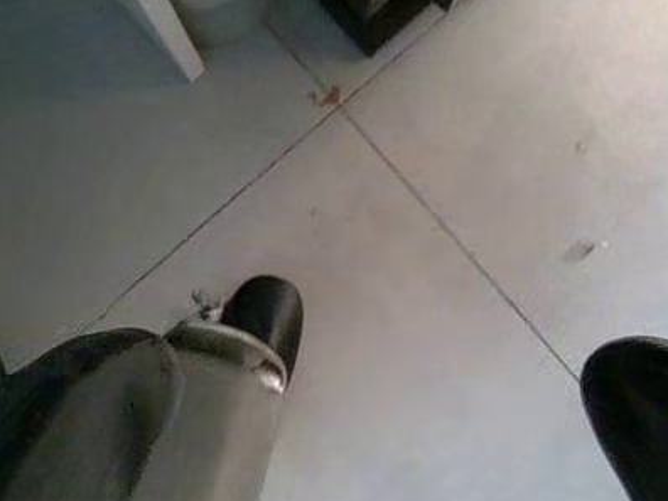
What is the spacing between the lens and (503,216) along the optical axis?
61.6 centimetres

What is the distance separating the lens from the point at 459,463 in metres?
0.604

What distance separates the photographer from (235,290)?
23.89 inches

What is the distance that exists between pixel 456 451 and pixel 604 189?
270mm

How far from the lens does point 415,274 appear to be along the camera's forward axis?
612mm

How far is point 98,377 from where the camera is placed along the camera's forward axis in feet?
0.262

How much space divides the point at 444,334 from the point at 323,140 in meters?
0.204

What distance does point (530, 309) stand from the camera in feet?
2.010

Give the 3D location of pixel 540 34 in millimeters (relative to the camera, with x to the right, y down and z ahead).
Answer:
(184, -192, 621)

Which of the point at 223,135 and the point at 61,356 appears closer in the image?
the point at 61,356

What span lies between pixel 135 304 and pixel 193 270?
6.0 cm

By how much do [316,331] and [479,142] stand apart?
0.733 feet

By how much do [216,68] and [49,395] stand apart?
0.574 meters

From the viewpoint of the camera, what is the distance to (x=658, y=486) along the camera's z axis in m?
0.087

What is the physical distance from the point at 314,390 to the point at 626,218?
1.049ft

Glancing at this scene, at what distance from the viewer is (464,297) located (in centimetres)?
61.2

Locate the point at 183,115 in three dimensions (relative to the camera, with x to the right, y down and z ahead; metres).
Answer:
(-0.135, -0.119, 0.611)

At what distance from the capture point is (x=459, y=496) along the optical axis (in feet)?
1.979

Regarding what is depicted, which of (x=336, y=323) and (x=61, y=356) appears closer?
(x=61, y=356)

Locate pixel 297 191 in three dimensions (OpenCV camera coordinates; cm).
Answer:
(-3.3, -5.2, 61.2)

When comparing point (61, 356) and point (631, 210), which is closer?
point (61, 356)
